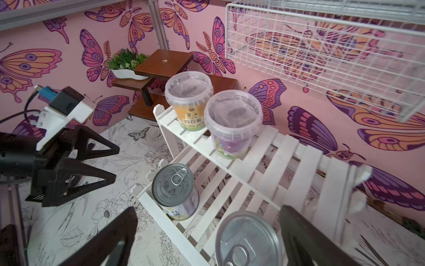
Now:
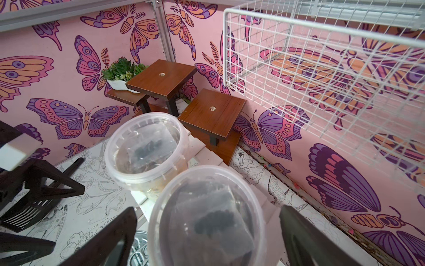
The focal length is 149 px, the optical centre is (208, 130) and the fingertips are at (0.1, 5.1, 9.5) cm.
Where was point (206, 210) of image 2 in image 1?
[232, 108]
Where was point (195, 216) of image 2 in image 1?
[227, 110]
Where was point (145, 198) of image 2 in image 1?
[183, 129]
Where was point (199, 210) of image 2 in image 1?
[229, 108]
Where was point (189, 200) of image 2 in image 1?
[222, 105]
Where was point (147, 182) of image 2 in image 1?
[194, 103]
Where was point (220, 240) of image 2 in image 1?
[241, 117]
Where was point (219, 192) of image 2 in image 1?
[237, 101]
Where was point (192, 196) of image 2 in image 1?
[224, 103]
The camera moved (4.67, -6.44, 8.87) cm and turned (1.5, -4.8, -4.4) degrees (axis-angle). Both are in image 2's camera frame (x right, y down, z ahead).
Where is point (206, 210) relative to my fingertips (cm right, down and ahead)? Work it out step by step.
Same point in image 1: (232, 108)
Lens distortion: small, but non-square pixels can throw off triangulation
Depth by eye ≈ 9.3 cm
Right of the camera ≈ -0.1 cm
Down from the camera ≈ 4.7 cm
From the fingertips = (right, down, depth) − fingertips = (-0.1, 4.7, 9.3) − (0.1, 5.1, 9.5) = (-0.2, -0.4, -0.2) cm
Between the fingers? yes
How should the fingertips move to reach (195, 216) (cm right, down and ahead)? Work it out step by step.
Same point in image 1: (227, 110)
Lens distortion: small
Corrected for the turn = (227, 110) rotated by (-1.5, 4.8, 4.4) degrees = (241, 116)
Disparity in y = 116 − 216 = -100 px
Pixels from centre = 116 − 130 = -14 px
Depth = (focal length × move down − pixels from centre × move ahead) / disparity = (149 × (-6.44) − (-14) × 8.87) / (-100) = (-959.56 − (-124.18)) / (-100) = -835.38 / (-100) = 8.4 cm
Right of the camera ≈ -0.8 cm
Down from the camera ≈ 4.5 cm
From the fingertips = (right, down, depth) − fingertips = (-0.8, 4.5, 8.4) − (0.1, 5.1, 9.5) = (-0.9, -0.6, -1.1) cm
Between the fingers? maybe
